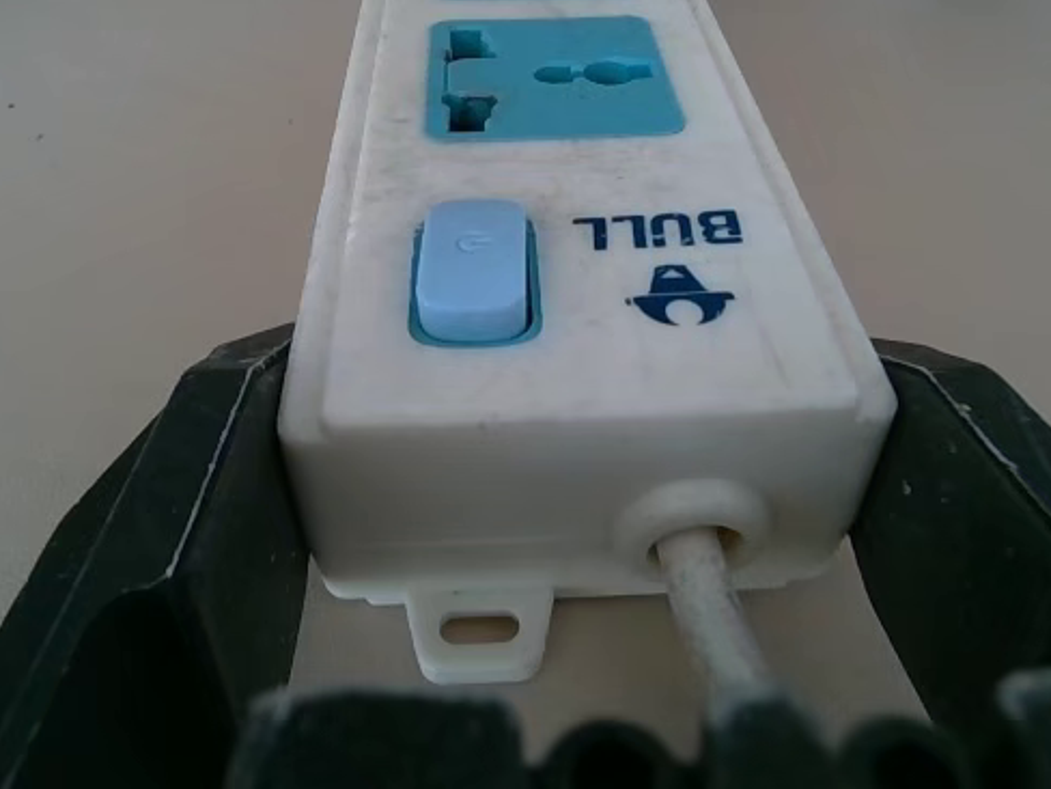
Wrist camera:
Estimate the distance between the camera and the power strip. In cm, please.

7.9

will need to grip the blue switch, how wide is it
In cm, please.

1.1

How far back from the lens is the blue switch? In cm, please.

8.3

